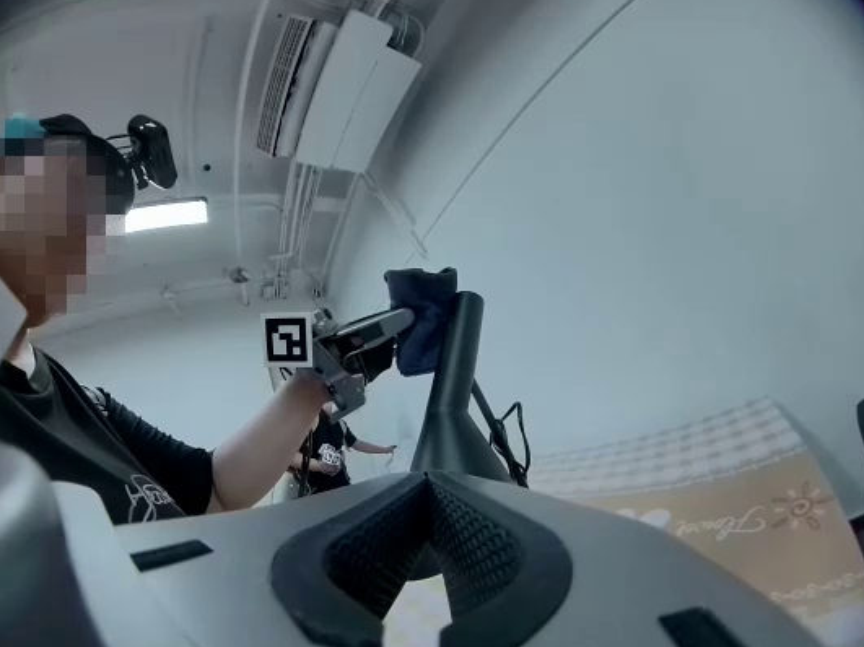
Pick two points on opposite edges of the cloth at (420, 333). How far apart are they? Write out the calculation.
Physical span ≈ 14.1 cm
Edges: (420, 270), (420, 373)
Span in pixels = 373 - 270 = 103 px
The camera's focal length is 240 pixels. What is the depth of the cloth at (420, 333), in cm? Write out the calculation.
Distance = focal length · physical span / span in pixels = 240 · 14.1 / 103 = 32.9 cm
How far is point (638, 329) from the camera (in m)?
0.68
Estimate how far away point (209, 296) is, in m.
2.17
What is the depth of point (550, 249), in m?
0.90
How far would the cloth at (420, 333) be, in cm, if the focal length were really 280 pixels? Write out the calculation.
Distance = focal length · physical span / span in pixels = 280 · 14.1 / 103 = 38.3 cm
